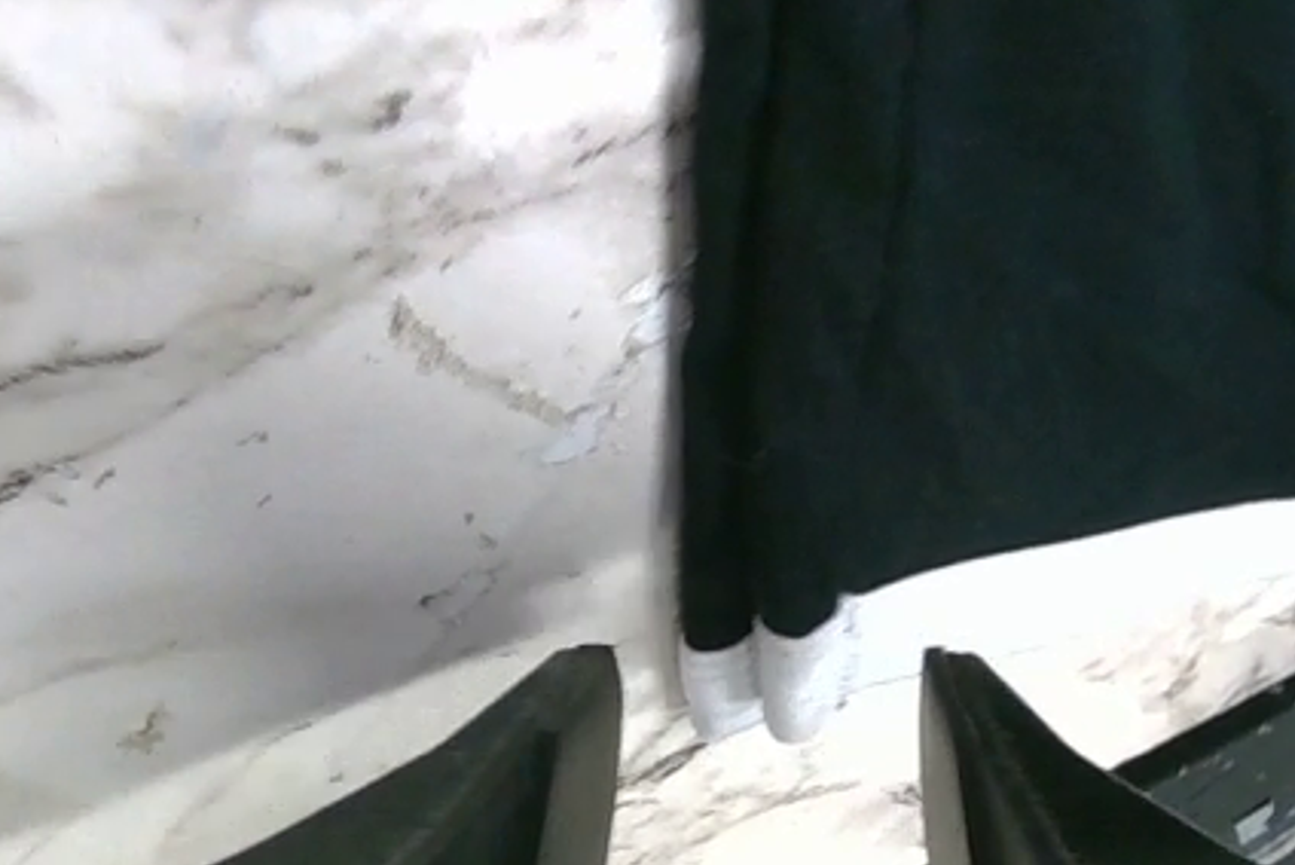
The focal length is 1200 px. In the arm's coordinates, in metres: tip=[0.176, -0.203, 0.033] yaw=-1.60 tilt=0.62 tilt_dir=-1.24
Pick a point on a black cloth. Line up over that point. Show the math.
Black cloth: at (1189, 142)
Going straight down, the gripper lands at: (687, 584)
Gap right in the picture ~ 0.078 m
Gap up in the picture ~ 0.048 m
Picture right, in the arm's axes = (cos(yaw), sin(yaw)) = (cos(-1.60), sin(-1.60)) = (-0.029, -1.000)
Picture up, in the arm's axes = (-sin(yaw), cos(yaw)) = (1.000, -0.029)
Move = gap right * picture right + gap up * picture up = 0.078 * (-0.029, -1.000) + 0.048 * (1.000, -0.029) = (0.046, -0.079) m
New position = tip + move = (0.176, -0.203) + (0.046, -0.079) = (0.222, -0.282) m
Distance to move = sqrt(0.046**2 + (-0.079)**2) = 0.091 m
Already lined up (within 0.02 m)? 0.091 >= 0.02, so no
